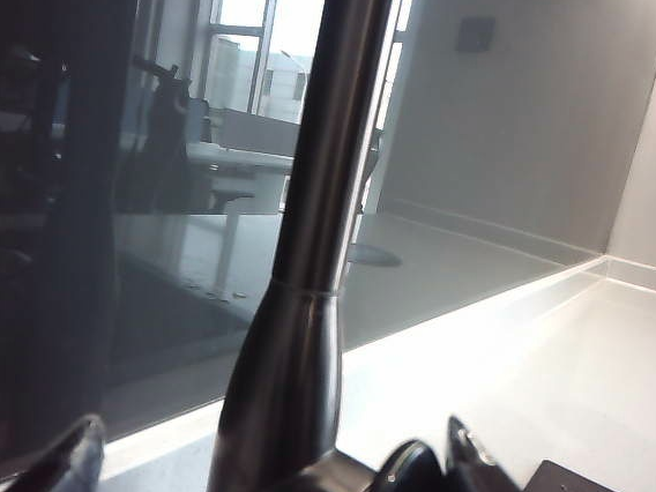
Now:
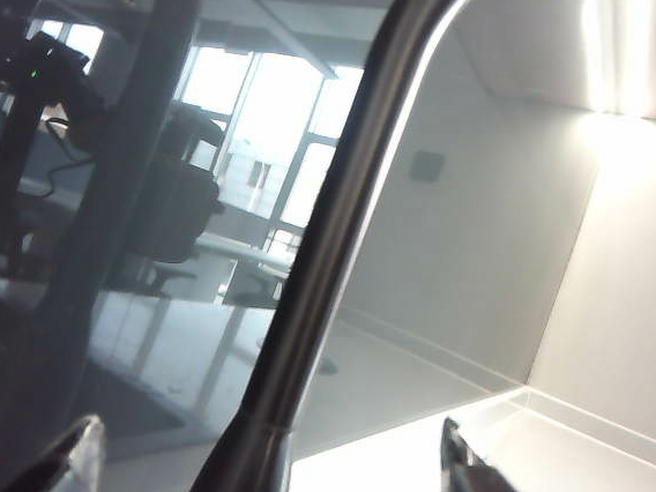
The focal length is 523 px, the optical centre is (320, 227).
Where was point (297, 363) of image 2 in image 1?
[327, 222]
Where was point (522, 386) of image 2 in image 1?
[601, 255]
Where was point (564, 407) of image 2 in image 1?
[647, 272]
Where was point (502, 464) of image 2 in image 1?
[584, 333]
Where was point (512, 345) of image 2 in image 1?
[585, 215]
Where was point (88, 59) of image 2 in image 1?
out of view
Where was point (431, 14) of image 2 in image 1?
out of view
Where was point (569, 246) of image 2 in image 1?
[644, 101]
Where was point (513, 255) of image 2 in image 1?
[579, 116]
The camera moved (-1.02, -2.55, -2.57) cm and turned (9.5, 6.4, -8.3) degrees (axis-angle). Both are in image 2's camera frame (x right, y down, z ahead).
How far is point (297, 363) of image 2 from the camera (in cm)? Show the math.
Match in image 1: (327, 222)
Lens distortion: small
Without the rotation = (327, 222) rotated by (-9.5, -6.4, 8.3) degrees = (263, 306)
Shift in y = 306 - 363 = -57 px
Pixels from centre = 306 - 227 = 79 px
Depth = (focal length * move down - pixels from centre * move ahead) / shift = (523 * (-2.55) - 79 * (-2.57)) / (-57) = (-1333.65 - (-203.03)) / (-57) = -1130.62 / (-57) = 19.8 cm
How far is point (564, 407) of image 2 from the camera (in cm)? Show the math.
Match in image 1: (647, 272)
Lens distortion: small
Without the rotation = (647, 272) rotated by (-9.5, -6.4, 8.3) degrees = (565, 398)
Shift in y = 398 - 407 = -9 px, too small to triangulate
Depth by eye: about 111.1 cm
